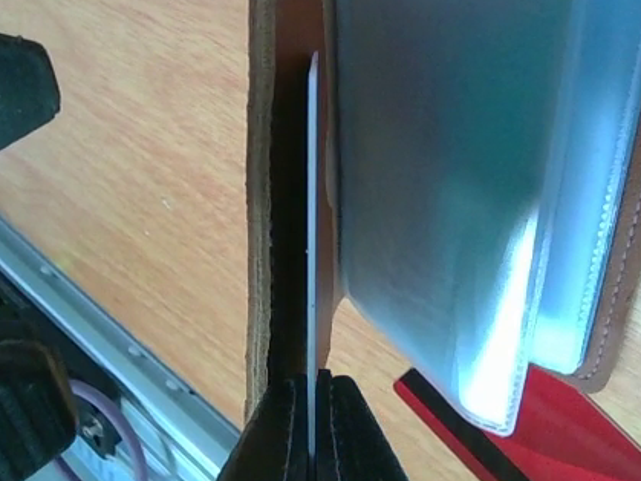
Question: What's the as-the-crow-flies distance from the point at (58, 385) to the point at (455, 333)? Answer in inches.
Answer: about 3.7in

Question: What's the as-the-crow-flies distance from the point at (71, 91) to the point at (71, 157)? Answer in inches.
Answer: about 1.4in

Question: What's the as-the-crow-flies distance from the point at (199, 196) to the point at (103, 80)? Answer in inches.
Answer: about 2.3in

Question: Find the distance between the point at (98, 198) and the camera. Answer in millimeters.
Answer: about 263mm

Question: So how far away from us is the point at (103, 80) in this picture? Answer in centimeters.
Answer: about 22.1cm

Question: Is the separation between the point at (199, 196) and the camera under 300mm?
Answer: yep

